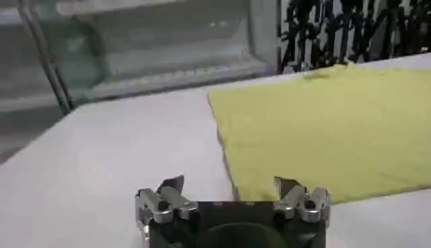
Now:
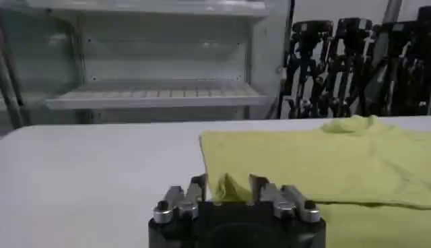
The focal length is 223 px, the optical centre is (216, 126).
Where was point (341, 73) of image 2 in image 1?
[340, 32]
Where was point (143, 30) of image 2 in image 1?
[152, 20]
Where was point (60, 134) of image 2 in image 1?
[109, 107]
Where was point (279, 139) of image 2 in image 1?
[268, 89]
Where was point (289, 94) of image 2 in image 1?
[293, 59]
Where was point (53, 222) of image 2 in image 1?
[124, 144]
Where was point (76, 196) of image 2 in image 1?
[132, 133]
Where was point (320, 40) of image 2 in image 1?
[314, 4]
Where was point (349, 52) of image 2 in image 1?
[346, 9]
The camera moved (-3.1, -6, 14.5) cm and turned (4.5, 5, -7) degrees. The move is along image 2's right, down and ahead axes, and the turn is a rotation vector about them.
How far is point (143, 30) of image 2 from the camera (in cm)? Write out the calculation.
In image 1: (152, 20)
Lens distortion: small
Without the rotation = (152, 20) rotated by (-4.5, -5, 7) degrees = (145, 30)
Parallax in x = 145 - 143 = 2 px, too small to triangulate
Estimated depth ~ 114.7 cm
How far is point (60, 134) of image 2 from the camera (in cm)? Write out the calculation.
In image 1: (109, 107)
Lens distortion: small
Without the rotation = (109, 107) rotated by (-4.5, -5, 7) degrees = (87, 109)
Parallax in x = 87 - 60 = 27 px
Pixels from centre = 87 - 216 = -129 px
Depth = (focal length * move right - pixels from centre * move ahead) / parallax = (223 * (-3.1) - (-129) * 14.5) / 27 = (-691.3 - (-1870.5)) / 27 = 1179.2 / 27 = 43.7 cm
